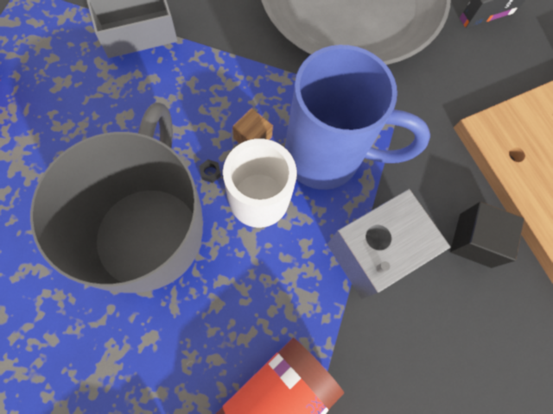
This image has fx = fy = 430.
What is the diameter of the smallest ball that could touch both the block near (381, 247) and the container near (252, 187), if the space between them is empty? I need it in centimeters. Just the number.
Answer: 4
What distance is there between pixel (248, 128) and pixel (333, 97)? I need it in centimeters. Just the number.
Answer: 7
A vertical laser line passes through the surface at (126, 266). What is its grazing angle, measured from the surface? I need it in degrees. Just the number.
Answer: 90
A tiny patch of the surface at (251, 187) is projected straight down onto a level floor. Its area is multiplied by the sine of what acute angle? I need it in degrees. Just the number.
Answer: 90
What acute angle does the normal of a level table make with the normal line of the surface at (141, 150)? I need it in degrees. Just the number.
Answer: 89
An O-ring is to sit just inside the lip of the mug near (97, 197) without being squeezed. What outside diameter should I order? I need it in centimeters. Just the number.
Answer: 9
